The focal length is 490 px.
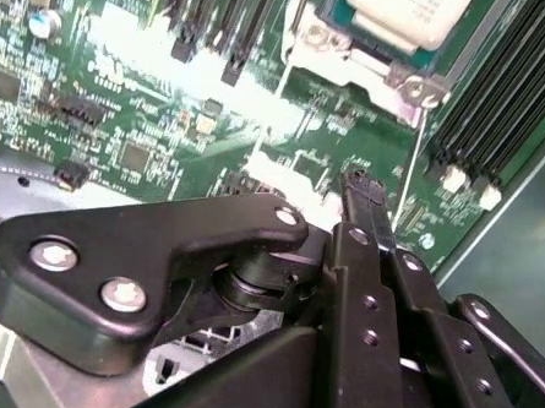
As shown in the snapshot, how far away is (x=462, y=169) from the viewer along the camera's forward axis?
0.208 meters

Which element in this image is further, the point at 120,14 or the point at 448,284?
the point at 448,284

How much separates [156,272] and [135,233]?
0.034 ft

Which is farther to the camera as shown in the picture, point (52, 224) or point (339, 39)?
point (339, 39)

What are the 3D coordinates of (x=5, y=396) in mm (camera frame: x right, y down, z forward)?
(-42, 30, 78)

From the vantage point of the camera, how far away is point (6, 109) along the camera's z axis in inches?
8.76

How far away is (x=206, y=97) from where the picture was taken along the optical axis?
0.703 feet

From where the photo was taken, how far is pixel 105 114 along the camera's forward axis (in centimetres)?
22.1

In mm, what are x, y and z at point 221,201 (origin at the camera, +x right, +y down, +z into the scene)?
(-11, 0, 110)

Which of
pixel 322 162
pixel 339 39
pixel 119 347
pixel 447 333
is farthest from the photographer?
pixel 322 162

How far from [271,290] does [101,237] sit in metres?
0.045

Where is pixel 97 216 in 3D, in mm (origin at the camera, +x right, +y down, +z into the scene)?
(-30, 2, 86)

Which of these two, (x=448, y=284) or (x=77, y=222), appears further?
(x=448, y=284)

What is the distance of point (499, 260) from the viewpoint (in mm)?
213

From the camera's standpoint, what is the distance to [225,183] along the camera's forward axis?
0.770 ft

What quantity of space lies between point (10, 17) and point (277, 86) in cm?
10.7

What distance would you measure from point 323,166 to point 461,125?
6.4 centimetres

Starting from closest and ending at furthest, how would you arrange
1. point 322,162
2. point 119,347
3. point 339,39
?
1. point 119,347
2. point 339,39
3. point 322,162

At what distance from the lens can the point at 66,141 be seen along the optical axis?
0.229 meters

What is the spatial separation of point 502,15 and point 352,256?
0.138 m

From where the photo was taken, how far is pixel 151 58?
0.207 metres

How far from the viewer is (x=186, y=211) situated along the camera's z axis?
0.328ft

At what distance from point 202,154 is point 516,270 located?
149 millimetres
